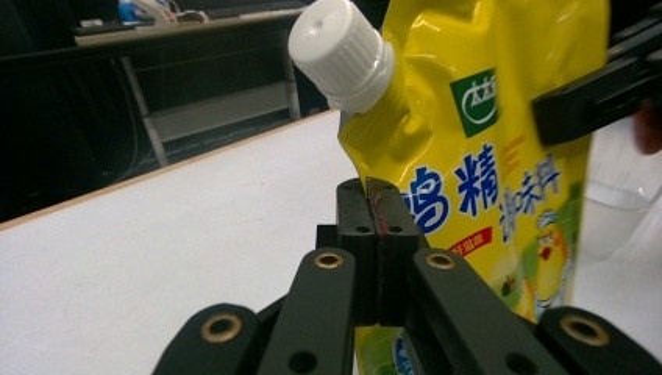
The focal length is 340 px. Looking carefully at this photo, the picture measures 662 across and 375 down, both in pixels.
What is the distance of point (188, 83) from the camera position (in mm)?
1565

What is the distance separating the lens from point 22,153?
139.2cm

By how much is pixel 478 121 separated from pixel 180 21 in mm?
1273

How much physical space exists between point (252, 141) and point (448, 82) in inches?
17.26

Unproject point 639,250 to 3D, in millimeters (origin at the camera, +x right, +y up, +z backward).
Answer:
(252, -51, -276)

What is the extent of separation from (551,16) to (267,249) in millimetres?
261

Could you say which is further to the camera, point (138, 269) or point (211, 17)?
point (211, 17)

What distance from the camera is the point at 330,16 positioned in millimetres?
90

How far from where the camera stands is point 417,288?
0.227ft

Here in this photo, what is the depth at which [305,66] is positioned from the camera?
0.301ft

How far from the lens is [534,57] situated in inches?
5.43

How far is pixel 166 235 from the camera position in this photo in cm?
34.0

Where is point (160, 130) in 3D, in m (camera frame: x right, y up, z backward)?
(-0.805, 0.270, -1.588)

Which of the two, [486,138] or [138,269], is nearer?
[486,138]

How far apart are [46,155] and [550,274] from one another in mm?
1805

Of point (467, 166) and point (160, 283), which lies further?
point (160, 283)

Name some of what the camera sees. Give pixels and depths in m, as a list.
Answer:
- white screw cap (336, 49): 0.087 m

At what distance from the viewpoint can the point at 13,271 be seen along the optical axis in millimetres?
312
